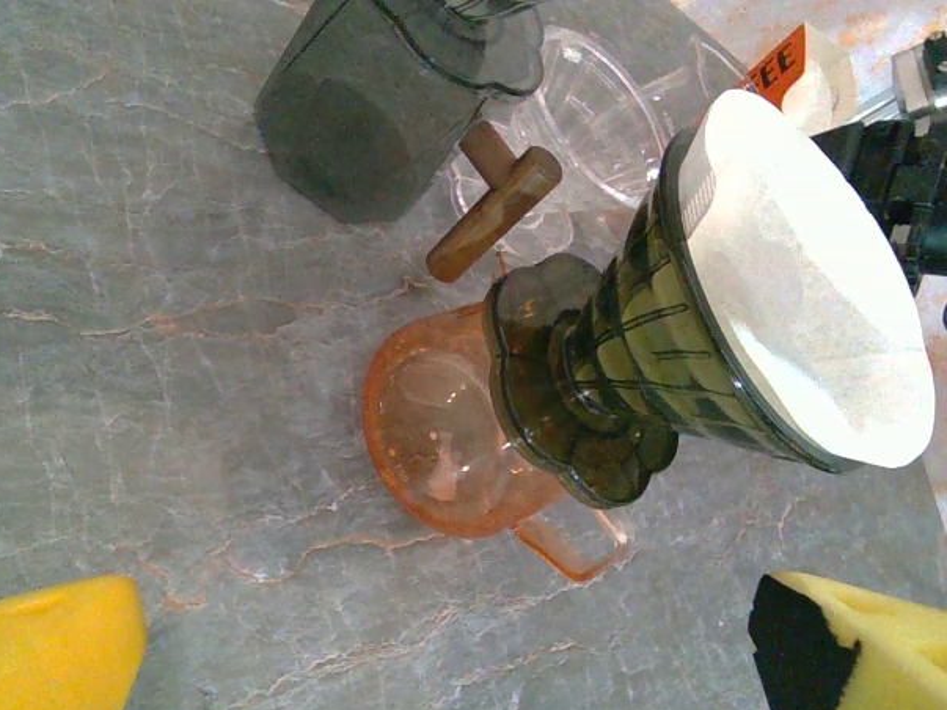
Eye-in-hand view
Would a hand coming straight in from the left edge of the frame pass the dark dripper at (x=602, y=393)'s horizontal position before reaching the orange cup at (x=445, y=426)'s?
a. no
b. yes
a.
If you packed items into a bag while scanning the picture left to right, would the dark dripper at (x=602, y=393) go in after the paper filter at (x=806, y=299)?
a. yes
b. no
b.
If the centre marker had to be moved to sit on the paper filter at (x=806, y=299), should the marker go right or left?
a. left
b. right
b.
